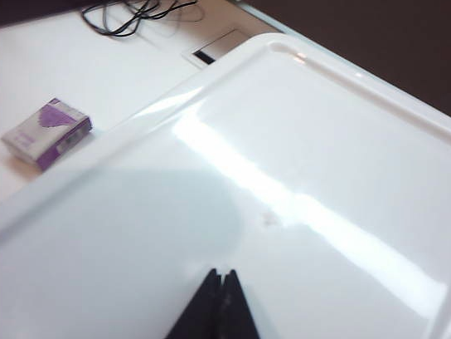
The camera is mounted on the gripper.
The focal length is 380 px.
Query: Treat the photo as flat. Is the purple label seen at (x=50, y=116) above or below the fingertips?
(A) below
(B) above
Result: B
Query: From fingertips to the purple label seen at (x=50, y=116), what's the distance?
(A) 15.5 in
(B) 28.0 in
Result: A
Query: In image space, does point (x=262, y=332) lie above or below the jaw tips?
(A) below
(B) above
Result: A
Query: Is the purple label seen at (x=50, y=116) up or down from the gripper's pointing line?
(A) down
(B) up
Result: A
